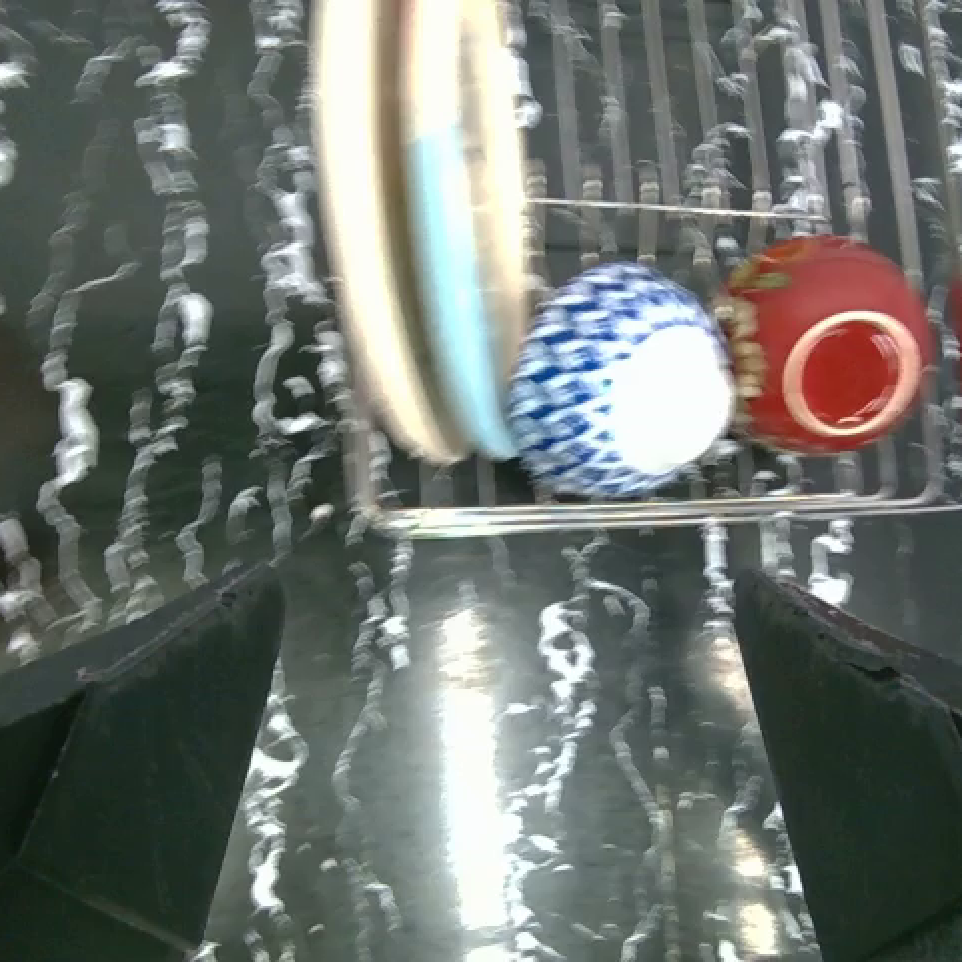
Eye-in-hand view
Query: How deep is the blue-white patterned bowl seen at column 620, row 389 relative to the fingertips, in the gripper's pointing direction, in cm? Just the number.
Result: 16.7
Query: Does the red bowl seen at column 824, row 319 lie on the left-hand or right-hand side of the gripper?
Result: right
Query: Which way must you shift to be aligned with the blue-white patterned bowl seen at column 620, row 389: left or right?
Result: right
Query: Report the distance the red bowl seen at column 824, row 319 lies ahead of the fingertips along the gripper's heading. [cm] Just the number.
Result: 20.8
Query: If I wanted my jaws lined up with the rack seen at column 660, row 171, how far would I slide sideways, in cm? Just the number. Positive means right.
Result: 8.6
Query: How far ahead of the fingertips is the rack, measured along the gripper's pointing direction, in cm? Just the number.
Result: 38.4
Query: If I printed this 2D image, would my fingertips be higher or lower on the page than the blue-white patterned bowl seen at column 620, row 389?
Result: lower
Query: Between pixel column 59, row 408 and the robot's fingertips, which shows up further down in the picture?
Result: the robot's fingertips
